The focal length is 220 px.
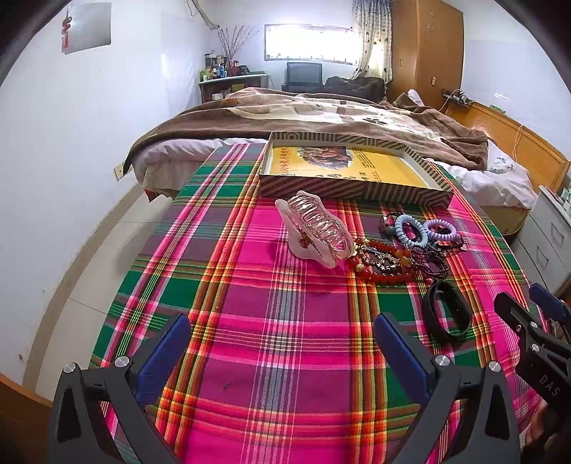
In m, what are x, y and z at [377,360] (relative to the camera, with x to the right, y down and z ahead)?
(0.076, 0.089, 0.149)

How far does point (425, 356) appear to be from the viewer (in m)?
0.066

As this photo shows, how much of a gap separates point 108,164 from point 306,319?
1.469 meters

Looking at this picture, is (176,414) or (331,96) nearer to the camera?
(176,414)

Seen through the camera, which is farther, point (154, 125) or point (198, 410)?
point (154, 125)

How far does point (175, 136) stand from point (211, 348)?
69.5 centimetres

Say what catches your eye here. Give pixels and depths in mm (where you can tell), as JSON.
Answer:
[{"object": "shallow striped box", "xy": [357, 187], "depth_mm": 288}, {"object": "black wristband", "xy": [446, 311], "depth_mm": 174}, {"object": "blue spiral hair tie", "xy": [410, 230]}]

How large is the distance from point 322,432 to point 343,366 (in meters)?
0.055

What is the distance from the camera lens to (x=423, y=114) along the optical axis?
1.183m

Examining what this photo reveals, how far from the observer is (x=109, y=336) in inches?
6.04

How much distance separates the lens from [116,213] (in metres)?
1.109

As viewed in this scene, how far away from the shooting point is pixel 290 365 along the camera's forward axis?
0.150 meters

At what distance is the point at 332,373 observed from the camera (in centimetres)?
14.5

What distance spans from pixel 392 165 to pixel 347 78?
8.140 ft

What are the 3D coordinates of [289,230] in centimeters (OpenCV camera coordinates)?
(0.7, -2.1, 23.5)

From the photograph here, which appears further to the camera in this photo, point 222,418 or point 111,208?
point 111,208

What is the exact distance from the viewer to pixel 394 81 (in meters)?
1.722

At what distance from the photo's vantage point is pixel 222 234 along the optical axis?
0.836 feet
